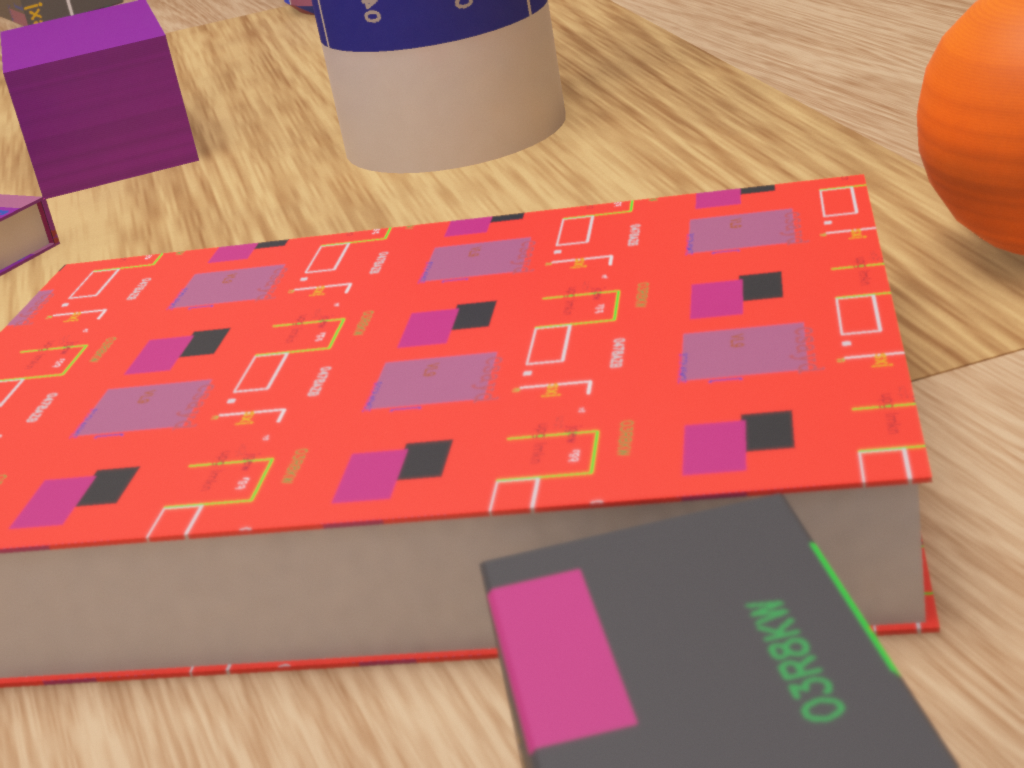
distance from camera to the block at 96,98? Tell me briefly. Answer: Approximately 20.9 inches.
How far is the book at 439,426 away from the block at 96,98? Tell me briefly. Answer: My estimate is 12.0 inches.
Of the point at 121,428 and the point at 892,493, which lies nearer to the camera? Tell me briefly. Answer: Going with the point at 892,493.
